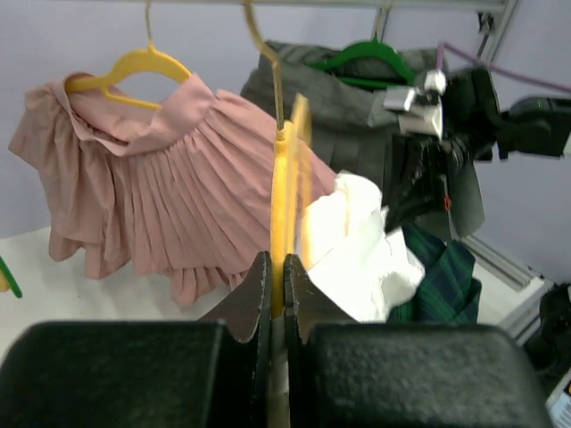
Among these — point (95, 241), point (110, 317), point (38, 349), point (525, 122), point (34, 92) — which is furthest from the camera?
point (110, 317)

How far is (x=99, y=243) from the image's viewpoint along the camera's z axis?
534 millimetres

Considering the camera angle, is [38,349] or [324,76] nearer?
[38,349]

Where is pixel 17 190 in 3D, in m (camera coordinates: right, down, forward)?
(-0.538, -0.054, 0.687)

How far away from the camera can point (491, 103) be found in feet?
1.346

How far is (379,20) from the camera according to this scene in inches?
37.63

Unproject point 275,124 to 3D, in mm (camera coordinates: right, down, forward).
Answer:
(-13, -106, 398)

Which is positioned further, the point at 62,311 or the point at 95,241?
the point at 62,311

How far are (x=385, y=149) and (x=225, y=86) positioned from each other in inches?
16.57

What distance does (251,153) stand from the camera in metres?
0.394

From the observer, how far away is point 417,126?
16.34 inches

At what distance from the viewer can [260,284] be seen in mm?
105

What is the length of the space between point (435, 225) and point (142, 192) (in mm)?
558

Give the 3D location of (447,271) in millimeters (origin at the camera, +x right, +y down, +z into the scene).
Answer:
(231, 78, 499)

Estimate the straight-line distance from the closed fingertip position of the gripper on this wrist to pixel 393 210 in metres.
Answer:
0.314

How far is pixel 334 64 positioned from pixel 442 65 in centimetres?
16.6

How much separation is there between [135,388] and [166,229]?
485 mm

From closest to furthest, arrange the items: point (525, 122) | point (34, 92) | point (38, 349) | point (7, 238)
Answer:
point (38, 349)
point (525, 122)
point (34, 92)
point (7, 238)

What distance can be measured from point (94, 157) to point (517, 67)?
818mm

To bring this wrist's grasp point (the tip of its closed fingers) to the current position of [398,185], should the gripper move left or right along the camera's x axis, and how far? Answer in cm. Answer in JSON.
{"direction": "right", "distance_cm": 14.2}

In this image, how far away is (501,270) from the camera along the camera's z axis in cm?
77.2

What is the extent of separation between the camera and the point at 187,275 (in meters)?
0.540

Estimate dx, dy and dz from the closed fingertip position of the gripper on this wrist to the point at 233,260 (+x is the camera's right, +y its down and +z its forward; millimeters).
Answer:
(-70, 39, 321)

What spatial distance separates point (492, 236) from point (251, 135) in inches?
31.59

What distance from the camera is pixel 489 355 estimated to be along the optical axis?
0.107 ft

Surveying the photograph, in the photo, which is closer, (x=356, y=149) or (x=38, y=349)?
(x=38, y=349)

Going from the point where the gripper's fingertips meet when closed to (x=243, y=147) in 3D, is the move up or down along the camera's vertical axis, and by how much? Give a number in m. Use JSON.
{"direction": "up", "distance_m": 0.098}
